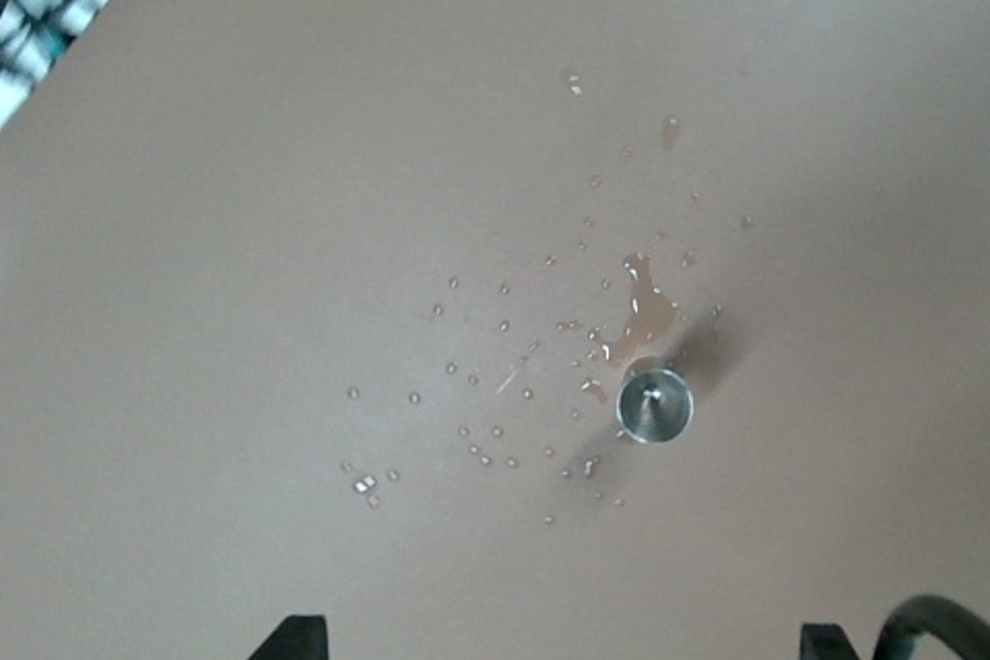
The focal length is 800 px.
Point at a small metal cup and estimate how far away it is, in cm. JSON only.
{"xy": [656, 403], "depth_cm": 51.9}
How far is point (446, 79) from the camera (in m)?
0.599
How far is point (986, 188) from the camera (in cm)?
60.3
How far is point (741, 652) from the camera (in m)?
0.645
